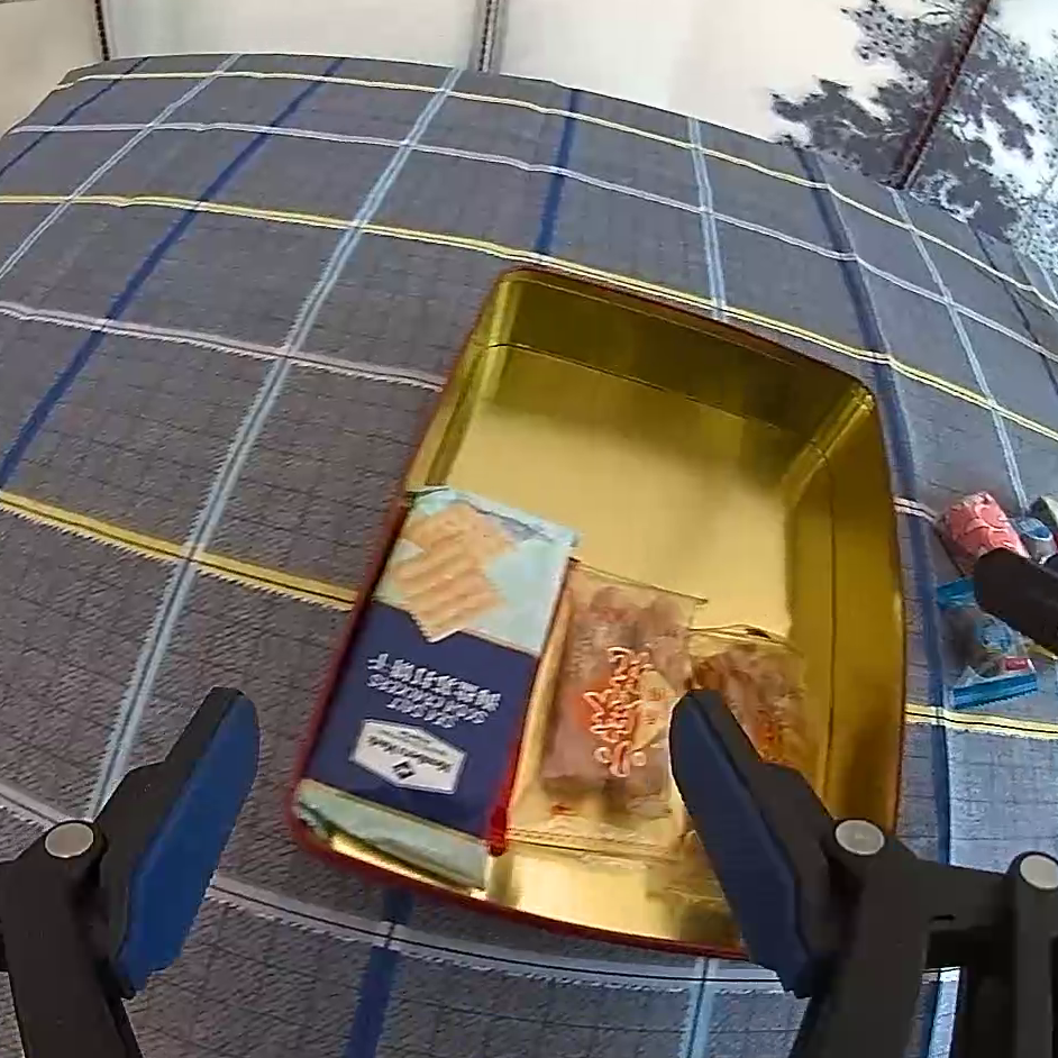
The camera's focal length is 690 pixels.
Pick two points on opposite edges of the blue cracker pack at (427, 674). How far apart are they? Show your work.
Real size ~ 5.5 cm
Edges: (351, 647), (526, 710)
Size in pixels = sqrt((526 - 351)**2 + (710 - 647)**2) = 186 px
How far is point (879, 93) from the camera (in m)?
0.538
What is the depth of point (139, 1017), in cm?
15.6
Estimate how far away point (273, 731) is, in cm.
21.5
